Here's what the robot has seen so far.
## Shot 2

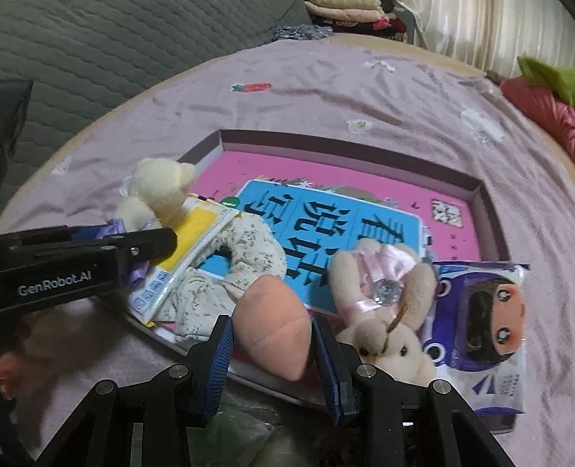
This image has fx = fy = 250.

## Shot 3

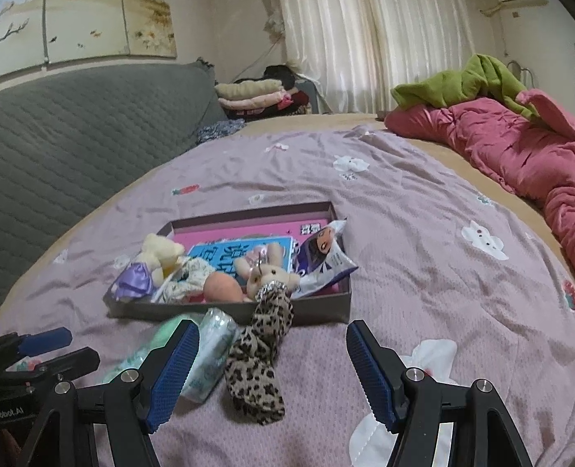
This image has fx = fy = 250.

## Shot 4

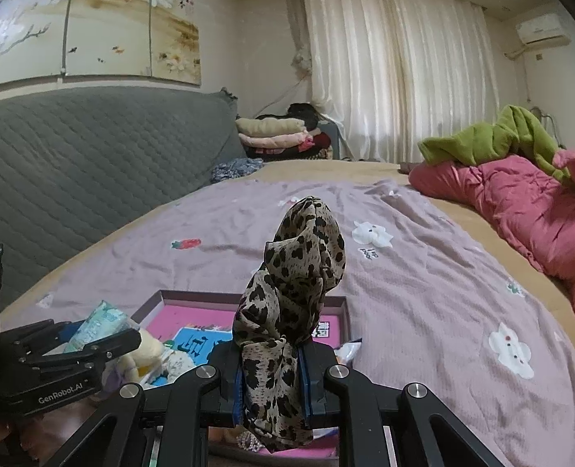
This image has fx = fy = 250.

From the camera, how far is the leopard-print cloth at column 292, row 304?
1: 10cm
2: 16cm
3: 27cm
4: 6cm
1
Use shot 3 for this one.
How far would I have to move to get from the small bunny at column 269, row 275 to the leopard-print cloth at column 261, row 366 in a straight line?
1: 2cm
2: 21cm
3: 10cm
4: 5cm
3
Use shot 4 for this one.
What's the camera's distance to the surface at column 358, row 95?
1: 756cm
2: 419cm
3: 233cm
3
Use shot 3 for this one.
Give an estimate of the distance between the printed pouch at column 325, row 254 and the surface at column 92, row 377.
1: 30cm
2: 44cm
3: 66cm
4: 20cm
1
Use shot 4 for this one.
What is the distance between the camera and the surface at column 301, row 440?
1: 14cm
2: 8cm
2
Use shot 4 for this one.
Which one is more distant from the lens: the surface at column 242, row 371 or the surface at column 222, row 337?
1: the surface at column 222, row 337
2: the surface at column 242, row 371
1
